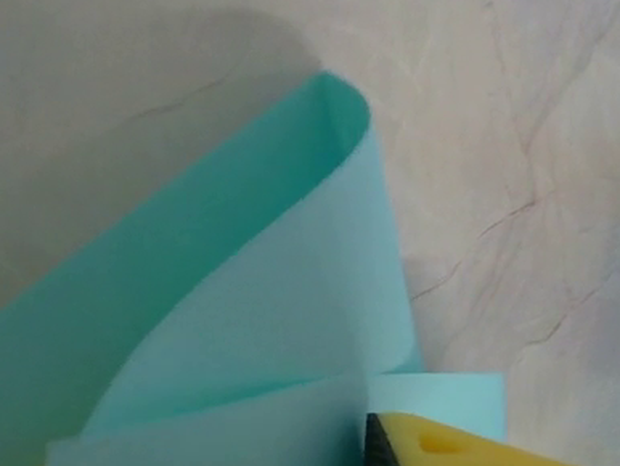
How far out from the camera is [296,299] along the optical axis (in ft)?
0.266

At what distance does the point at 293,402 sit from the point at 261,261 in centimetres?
1.7

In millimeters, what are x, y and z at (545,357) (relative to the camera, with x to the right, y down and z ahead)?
(73, 39, 200)

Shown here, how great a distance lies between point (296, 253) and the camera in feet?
0.264

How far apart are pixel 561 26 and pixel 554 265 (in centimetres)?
7.0

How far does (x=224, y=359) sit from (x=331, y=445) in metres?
0.019

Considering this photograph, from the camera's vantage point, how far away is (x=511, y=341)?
0.586ft

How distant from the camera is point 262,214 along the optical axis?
0.089 metres

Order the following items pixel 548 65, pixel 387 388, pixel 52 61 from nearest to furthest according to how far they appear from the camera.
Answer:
pixel 52 61 → pixel 387 388 → pixel 548 65

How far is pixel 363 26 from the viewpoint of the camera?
0.343ft

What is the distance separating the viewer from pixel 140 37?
7.7 cm

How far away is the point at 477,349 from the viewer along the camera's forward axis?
165mm

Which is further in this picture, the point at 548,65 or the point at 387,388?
the point at 548,65

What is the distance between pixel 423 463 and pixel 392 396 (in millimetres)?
25

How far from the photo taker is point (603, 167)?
7.69 inches

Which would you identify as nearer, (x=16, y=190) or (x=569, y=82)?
(x=16, y=190)

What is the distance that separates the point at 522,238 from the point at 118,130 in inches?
4.77

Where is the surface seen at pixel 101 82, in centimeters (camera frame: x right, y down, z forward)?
(-2.5, -1.8, 7.5)

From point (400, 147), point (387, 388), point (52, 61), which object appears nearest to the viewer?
point (52, 61)

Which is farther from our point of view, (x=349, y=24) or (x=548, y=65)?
(x=548, y=65)

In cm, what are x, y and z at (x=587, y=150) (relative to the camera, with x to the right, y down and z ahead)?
(8.0, -2.4, 18.3)

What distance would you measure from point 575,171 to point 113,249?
0.144 metres

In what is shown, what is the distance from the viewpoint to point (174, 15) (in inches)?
3.13
